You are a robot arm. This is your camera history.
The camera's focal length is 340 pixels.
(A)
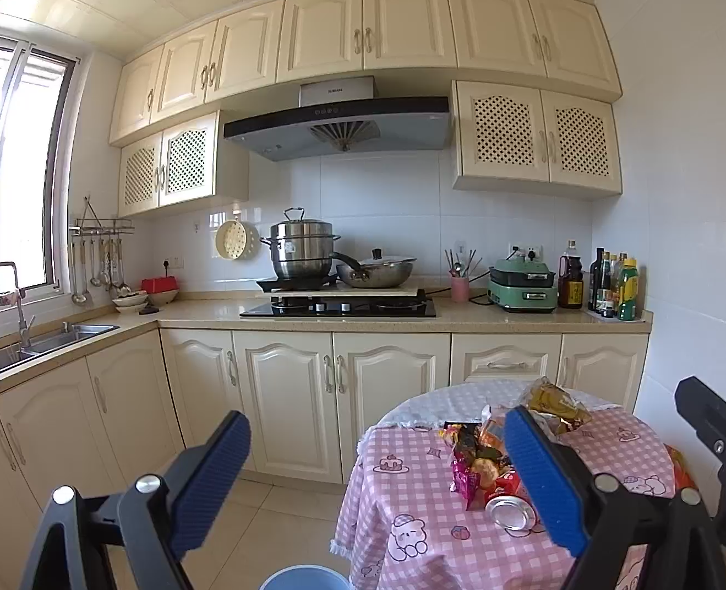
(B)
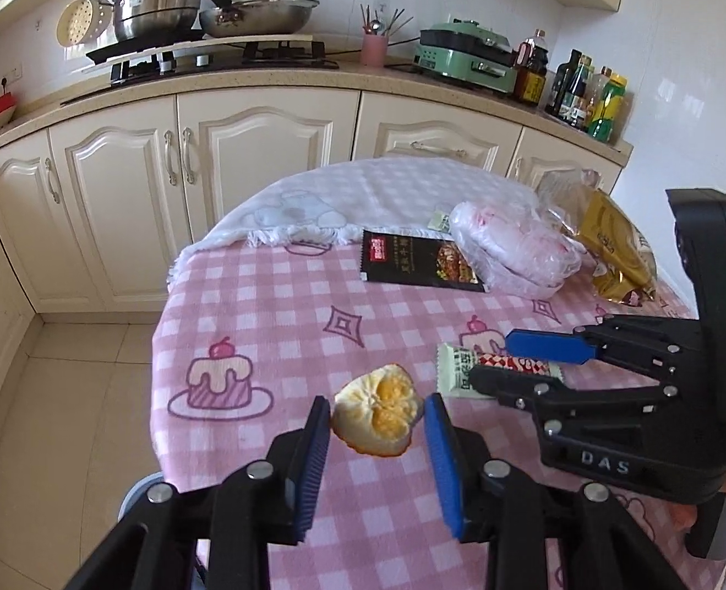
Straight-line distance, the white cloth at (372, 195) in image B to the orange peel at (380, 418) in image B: 26 cm.
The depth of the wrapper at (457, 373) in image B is 18 cm.
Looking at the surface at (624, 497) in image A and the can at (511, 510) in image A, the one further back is the can at (511, 510) in image A.
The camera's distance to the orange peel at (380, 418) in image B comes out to 12 cm.
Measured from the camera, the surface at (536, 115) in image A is 116 cm away.
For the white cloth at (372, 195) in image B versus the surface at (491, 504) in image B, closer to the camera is the surface at (491, 504) in image B.
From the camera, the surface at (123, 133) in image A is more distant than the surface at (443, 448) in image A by 88 cm.
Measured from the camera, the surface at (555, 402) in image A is 50 cm away.
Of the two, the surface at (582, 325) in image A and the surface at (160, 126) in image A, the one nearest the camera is the surface at (582, 325) in image A.
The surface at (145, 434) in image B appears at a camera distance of 74 cm.
